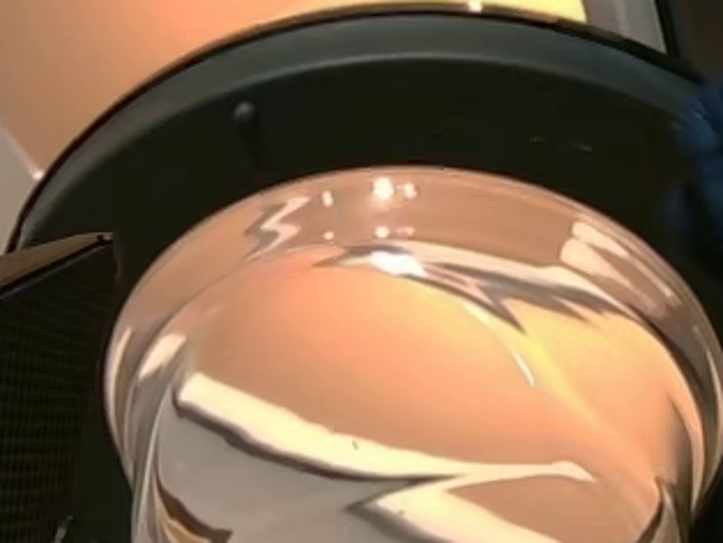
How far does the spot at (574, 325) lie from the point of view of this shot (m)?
~0.37 metres
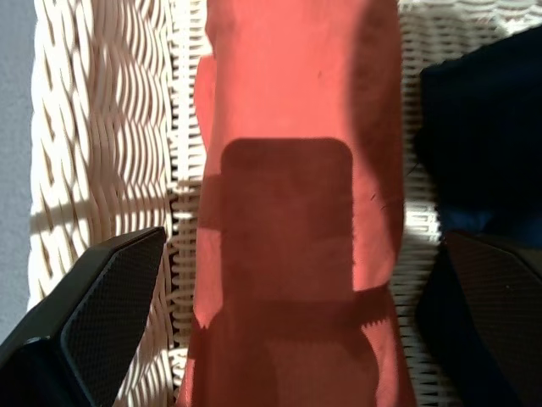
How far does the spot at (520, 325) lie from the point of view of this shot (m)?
~0.08 metres
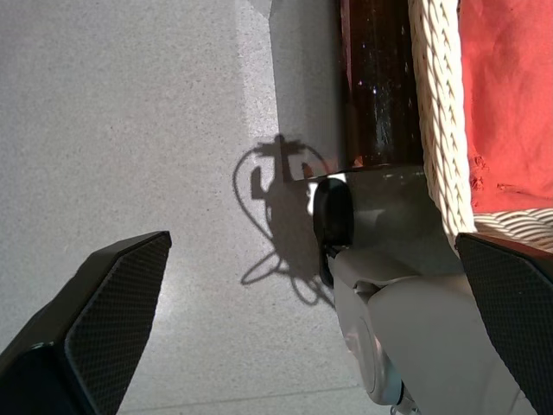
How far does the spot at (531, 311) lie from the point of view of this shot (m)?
~0.08 metres
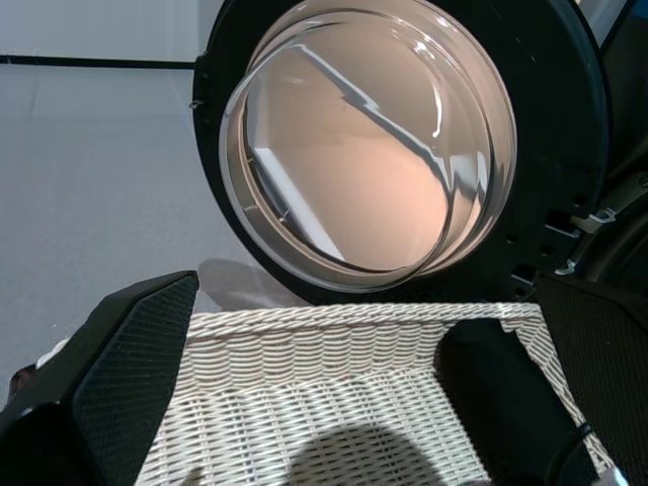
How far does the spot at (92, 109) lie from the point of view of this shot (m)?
~1.14 metres
